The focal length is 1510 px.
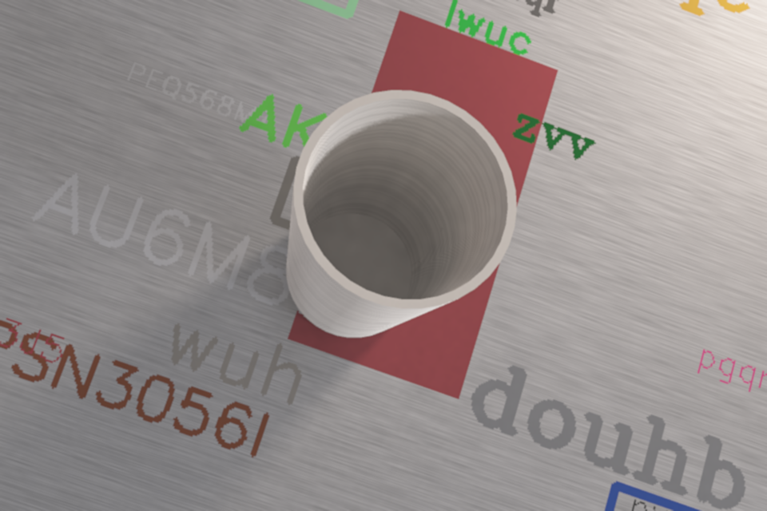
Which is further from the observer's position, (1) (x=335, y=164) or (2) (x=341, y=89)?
(2) (x=341, y=89)

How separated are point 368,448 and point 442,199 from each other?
10.1cm

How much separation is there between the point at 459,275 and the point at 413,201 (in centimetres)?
5.4

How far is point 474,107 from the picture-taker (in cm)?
61.1

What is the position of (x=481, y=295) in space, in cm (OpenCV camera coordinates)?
(3.8, 1.6, 59.2)

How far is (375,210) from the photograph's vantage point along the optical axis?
580 millimetres

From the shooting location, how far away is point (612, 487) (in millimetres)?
583

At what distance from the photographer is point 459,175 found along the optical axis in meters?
0.52

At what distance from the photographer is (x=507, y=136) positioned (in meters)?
0.61

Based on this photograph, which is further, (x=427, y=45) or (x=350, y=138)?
(x=427, y=45)

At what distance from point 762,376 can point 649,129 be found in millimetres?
111

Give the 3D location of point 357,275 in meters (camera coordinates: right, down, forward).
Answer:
(-0.010, 0.008, 0.580)

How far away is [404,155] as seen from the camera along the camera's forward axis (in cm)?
53.2

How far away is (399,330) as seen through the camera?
0.58m

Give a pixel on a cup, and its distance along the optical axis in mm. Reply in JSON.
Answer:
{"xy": [395, 212], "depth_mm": 574}

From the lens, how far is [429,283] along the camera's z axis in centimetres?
55.4

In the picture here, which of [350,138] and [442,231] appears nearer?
[350,138]

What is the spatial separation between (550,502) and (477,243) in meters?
0.12
